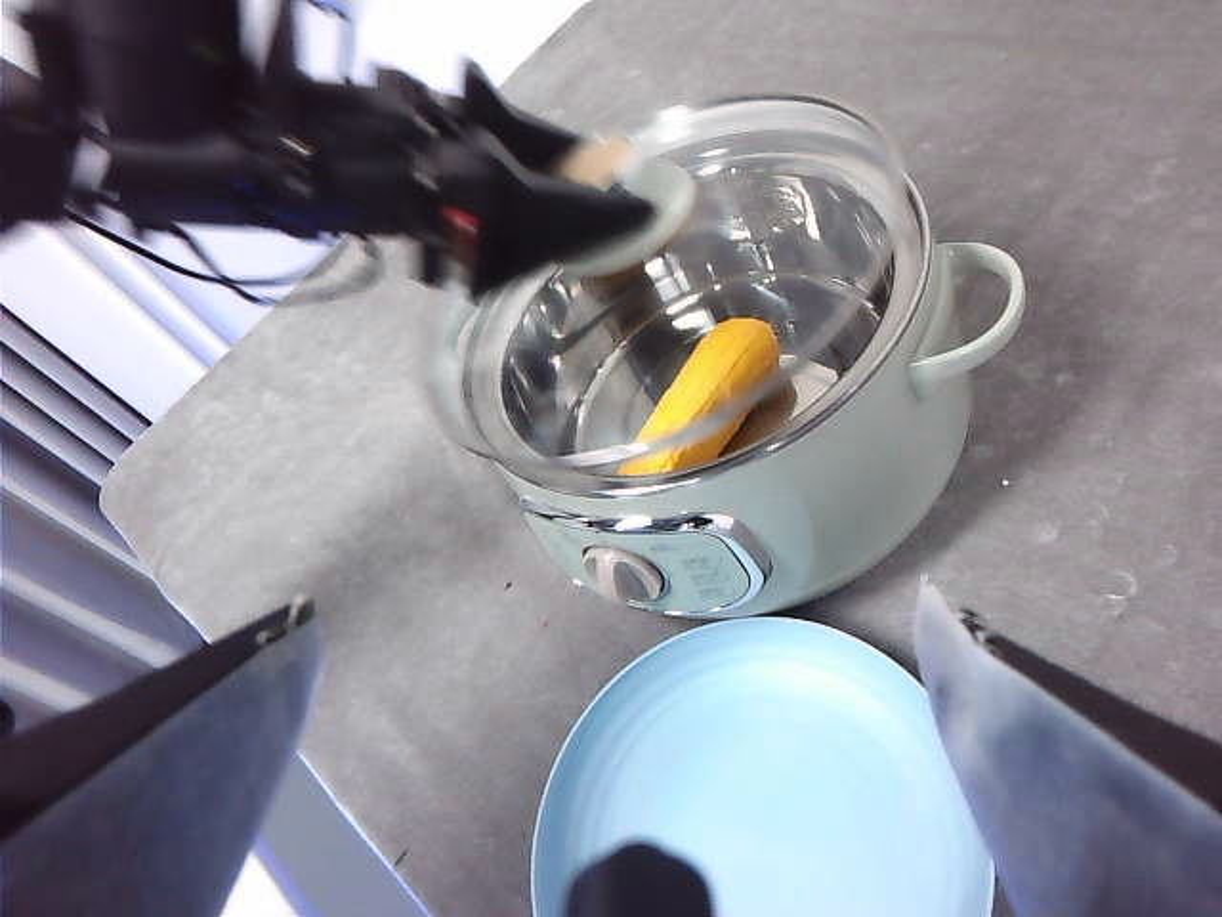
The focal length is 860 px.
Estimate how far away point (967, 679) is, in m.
0.11
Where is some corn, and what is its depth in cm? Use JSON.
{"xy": [736, 354], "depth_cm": 44.3}
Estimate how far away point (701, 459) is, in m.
0.43
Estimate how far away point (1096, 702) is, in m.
0.10
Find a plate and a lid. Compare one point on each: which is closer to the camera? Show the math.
Plate: pixel (766, 749), depth: about 40.6 cm
Lid: pixel (799, 239), depth: about 47.9 cm
Depths: 40.6 < 47.9
Closer: plate
